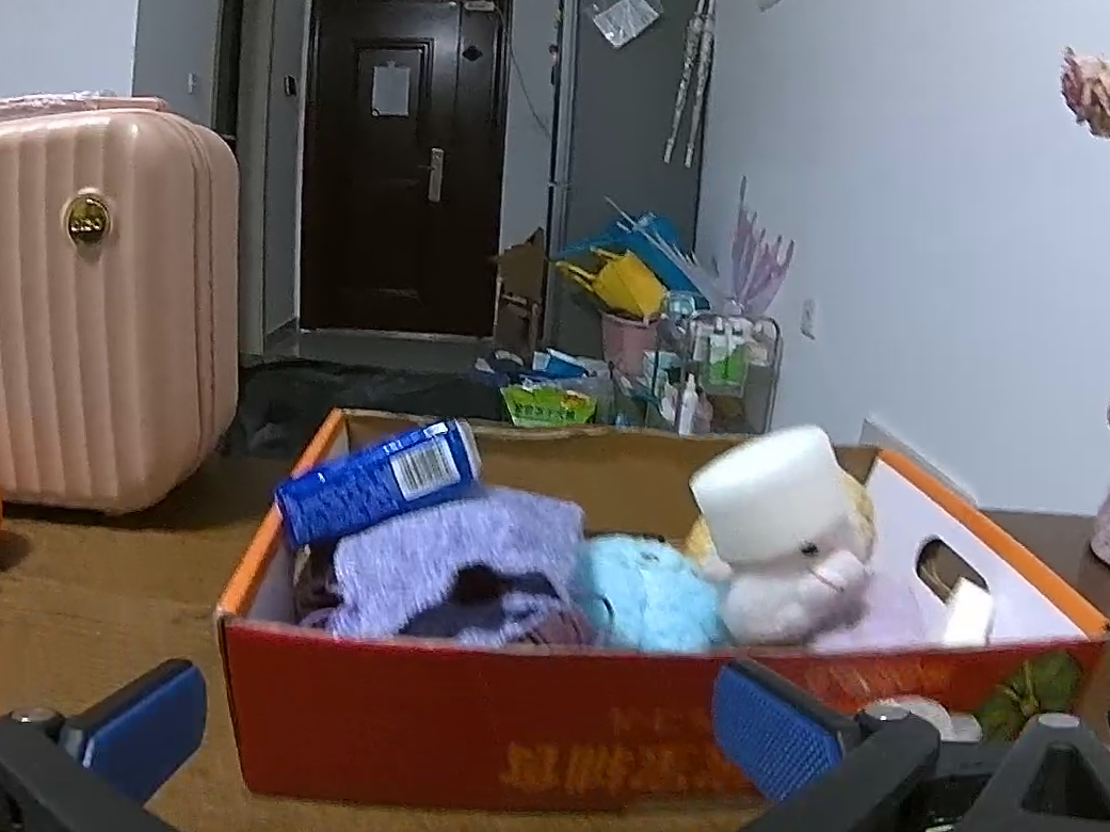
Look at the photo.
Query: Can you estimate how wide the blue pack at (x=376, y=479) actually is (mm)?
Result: Best guess: 28 millimetres.
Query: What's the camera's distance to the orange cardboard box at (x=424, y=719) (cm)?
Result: The orange cardboard box at (x=424, y=719) sits about 23.6 centimetres away.
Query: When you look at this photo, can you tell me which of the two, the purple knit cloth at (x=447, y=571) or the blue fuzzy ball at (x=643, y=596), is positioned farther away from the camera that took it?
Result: The blue fuzzy ball is the more distant one.
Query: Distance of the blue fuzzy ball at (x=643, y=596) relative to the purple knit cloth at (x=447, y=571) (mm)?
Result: Estimated: 117 millimetres.
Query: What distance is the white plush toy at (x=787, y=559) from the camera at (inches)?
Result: That's 11.5 inches.
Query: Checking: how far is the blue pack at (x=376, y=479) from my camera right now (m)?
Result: Roughly 0.291 metres from the viewpoint.
